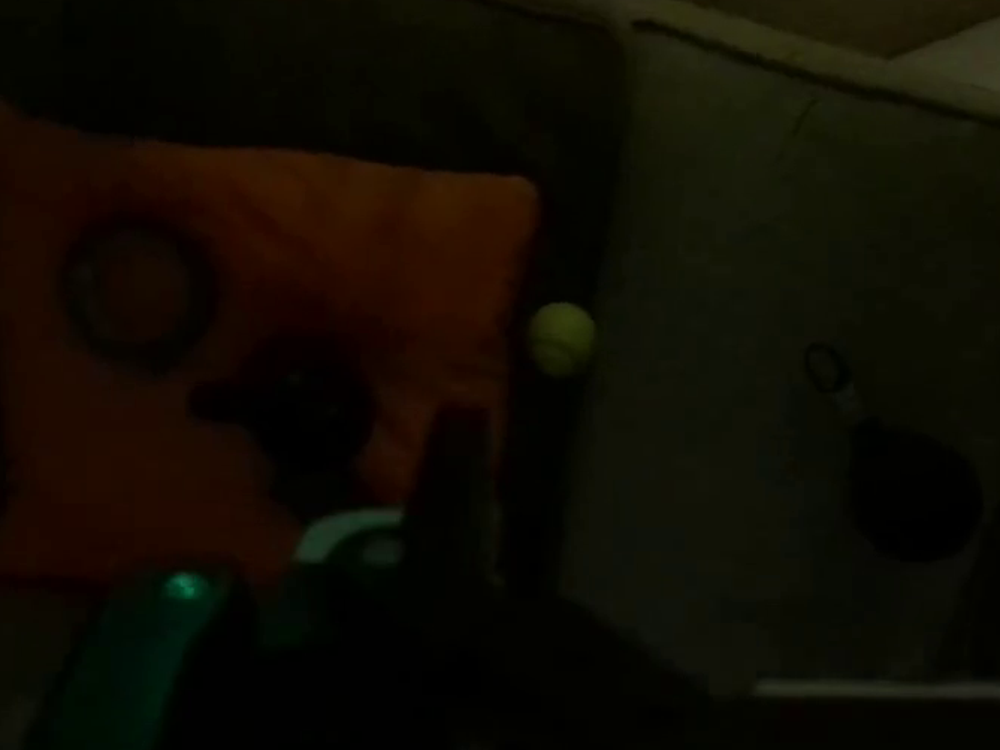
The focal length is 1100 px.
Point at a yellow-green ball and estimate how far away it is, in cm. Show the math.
Pixel: (561, 333)
Edge pixels: (562, 304), (562, 377)
Size in the image = 377 - 304 = 73 px
True size ≈ 5.8 cm
Distance from the camera = focal length × true size / size in the image = 1100 × 5.8 / 73 = 87.4 cm
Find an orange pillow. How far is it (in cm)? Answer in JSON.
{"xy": [362, 254], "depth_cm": 81.7}
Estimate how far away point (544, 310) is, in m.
0.884
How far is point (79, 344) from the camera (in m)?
0.812
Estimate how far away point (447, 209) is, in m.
0.842
